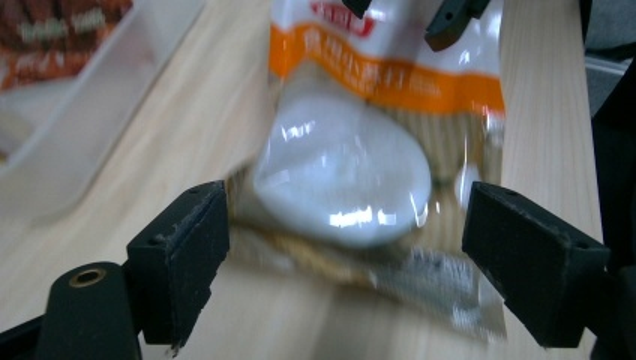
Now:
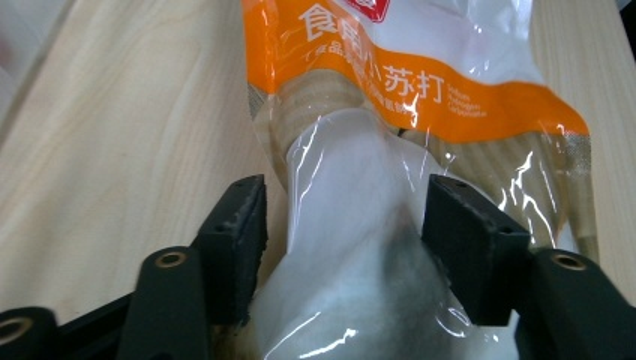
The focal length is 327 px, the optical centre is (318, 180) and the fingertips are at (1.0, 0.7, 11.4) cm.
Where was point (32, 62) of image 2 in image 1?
[162, 64]
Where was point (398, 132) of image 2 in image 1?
[365, 102]
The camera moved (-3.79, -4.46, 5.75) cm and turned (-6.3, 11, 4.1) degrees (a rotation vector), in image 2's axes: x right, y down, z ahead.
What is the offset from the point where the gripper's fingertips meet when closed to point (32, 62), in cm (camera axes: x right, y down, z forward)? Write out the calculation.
Match in image 1: (162, 64)
Lens distortion: small
Corrected for the turn = (162, 64) rotated by (6.3, -11, -4.1) degrees = (54, 20)
Disparity in y = 20 - 62 = -42 px
Pixels from centre = 20 - 180 = -160 px
Depth = (focal length × move down - pixels from centre × move ahead) / disparity = (327 × (-4.46) - (-160) × 5.75) / (-42) = (-1458.42 - (-920)) / (-42) = -538.42 / (-42) = 12.8 cm
Right of the camera = (x - centre x) × depth / focal length = (32 - 318) × 12.8 / 327 = -11.2 cm
Down from the camera = (y - centre y) × depth / focal length = (62 - 180) × 12.8 / 327 = -4.6 cm
From the fingertips = (right, down, depth) - fingertips = (-11.2, -4.6, 12.8) - (1.0, 0.7, 11.4) = (-12.2, -5.3, 1.4) cm
Is that point where the fingertips would close? no
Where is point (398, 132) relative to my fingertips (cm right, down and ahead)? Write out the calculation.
Match in image 1: (365, 102)
Lens distortion: small
Corrected for the turn = (365, 102) rotated by (6.3, -11, -4.1) degrees = (295, 62)
Disparity in x = 295 - 398 = -103 px
Pixels from centre = 295 - 318 = -23 px
Depth = (focal length × move right - pixels from centre × move ahead) / disparity = (327 × (-3.79) - (-23) × 5.75) / (-103) = (-1239.33 - (-132.25)) / (-103) = -1107.08 / (-103) = 10.7 cm
Right of the camera = (x - centre x) × depth / focal length = (398 - 318) × 10.7 / 327 = 2.6 cm
Down from the camera = (y - centre y) × depth / focal length = (132 - 180) × 10.7 / 327 = -1.6 cm
From the fingertips = (right, down, depth) - fingertips = (2.6, -1.6, 10.7) - (1.0, 0.7, 11.4) = (1.6, -2.3, -0.7) cm
Is that point where the fingertips would close? no
